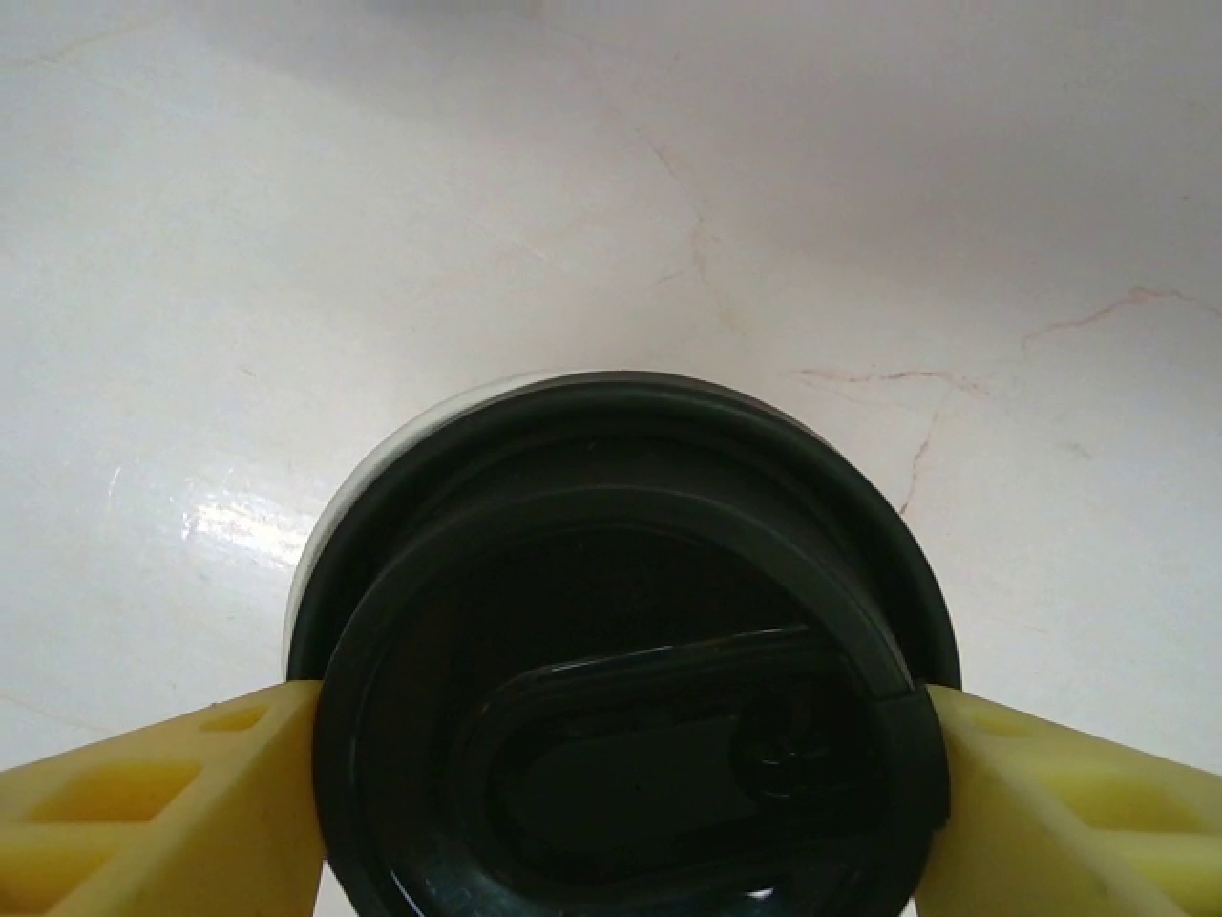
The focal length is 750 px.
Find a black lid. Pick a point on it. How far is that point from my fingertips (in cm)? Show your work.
Where the fingertips would meet: at (618, 727), depth ~ 9.4 cm
Black lid: at (625, 635), depth ~ 8.3 cm
Ahead = object depth - fingertip depth = 8.3 - 9.4 = -1.1 cm
Right of the fingertips ~ 0.1 cm
Down from the fingertips ~ -1.4 cm
Straight-line distance = sqrt(ahead**2 + right**2 + down**2) = sqrt((-1.1)**2 + 0.1**2 + (-1.4)**2) = 1.8 cm
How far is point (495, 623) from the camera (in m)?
0.083
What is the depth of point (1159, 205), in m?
0.177
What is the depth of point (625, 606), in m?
0.082
